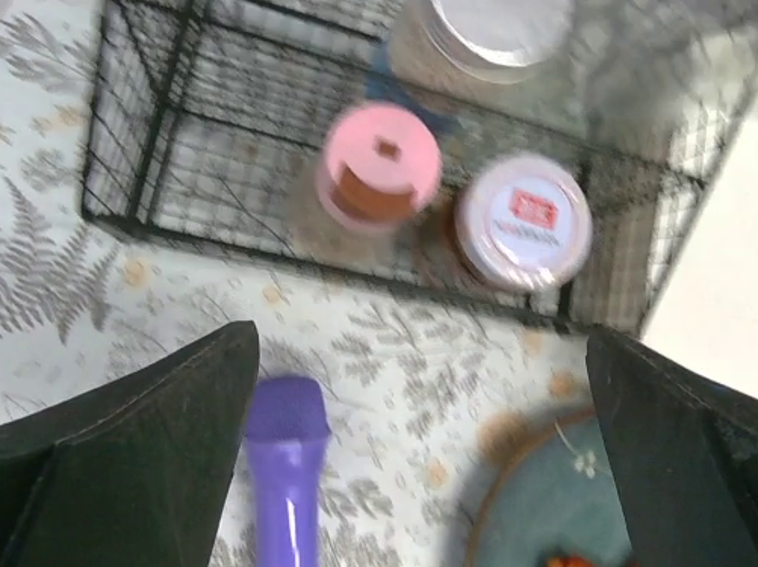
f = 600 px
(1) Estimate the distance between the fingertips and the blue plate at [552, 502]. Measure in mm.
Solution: 287 mm.
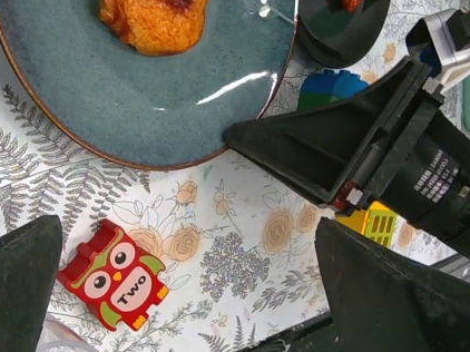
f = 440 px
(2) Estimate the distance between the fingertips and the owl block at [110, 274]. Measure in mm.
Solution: 138 mm.
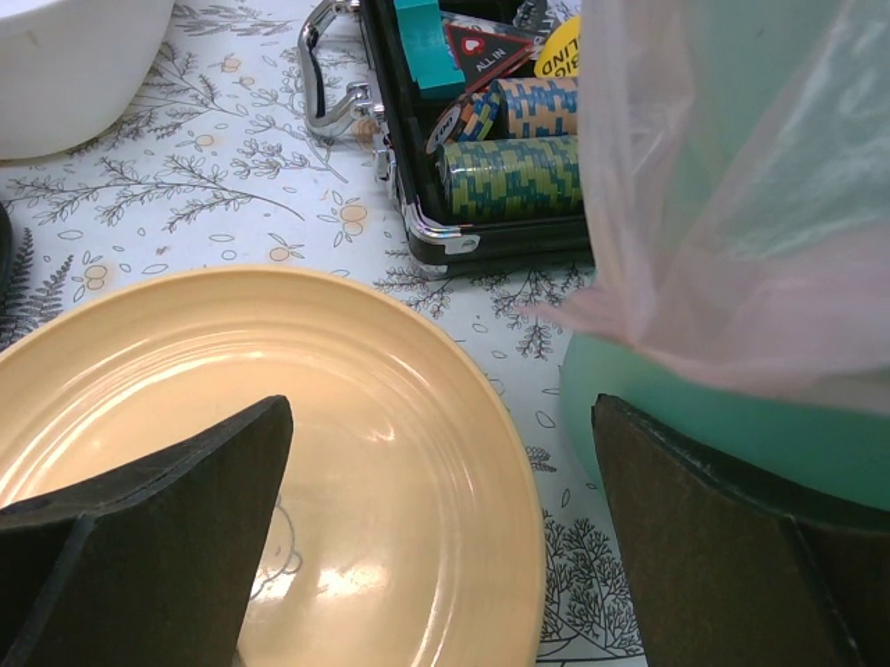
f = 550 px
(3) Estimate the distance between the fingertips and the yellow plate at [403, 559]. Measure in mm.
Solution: 66 mm.
